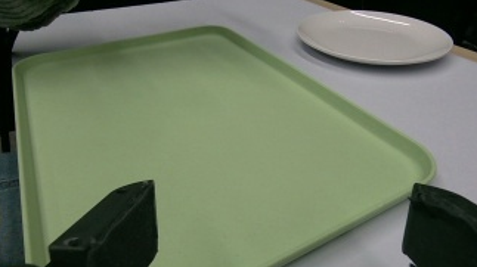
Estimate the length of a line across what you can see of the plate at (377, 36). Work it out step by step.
Actual span ≈ 19.6 cm
Opposite edges: (297, 33), (452, 42)
Span in the image = √((452 - 297)² + (42 - 33)²) = 155 px
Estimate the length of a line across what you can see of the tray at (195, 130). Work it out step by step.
Actual span ≈ 27.7 cm
Opposite edges: (24, 231), (311, 78)
Span in the image = √((311 - 24)² + (231 - 78)²) = 325 px
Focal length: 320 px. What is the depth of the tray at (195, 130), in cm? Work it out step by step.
Depth = focal length × actual span / span in the image = 320 × 27.7 / 325 = 27.3 cm
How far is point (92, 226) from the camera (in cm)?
7.0
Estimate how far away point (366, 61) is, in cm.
37.2
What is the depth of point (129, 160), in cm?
25.7
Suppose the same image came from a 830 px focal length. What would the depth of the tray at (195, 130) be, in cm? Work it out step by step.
Depth = focal length × actual span / span in the image = 830 × 27.7 / 325 = 70.7 cm
